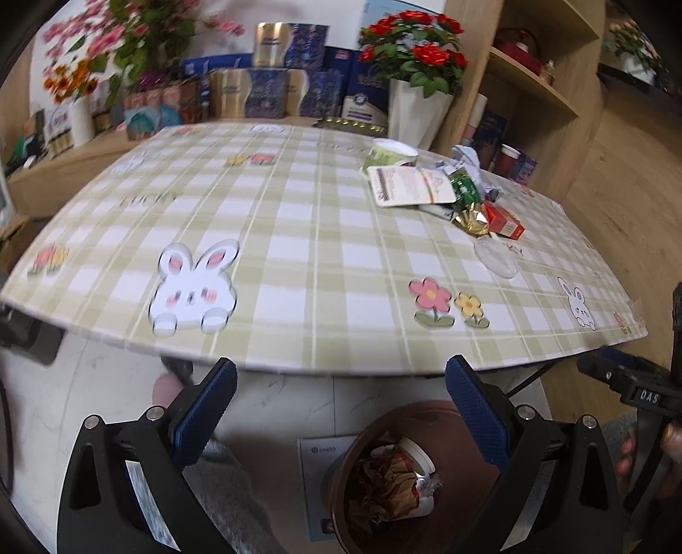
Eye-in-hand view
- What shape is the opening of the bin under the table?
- Round
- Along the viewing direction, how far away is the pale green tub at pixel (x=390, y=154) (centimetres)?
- The distance between the lens and the pale green tub at pixel (x=390, y=154) is 32.7 cm.
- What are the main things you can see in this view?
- Table, checked tablecloth, rubbish, flowers, boxes, shelves, bin
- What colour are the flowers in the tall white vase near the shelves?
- Red
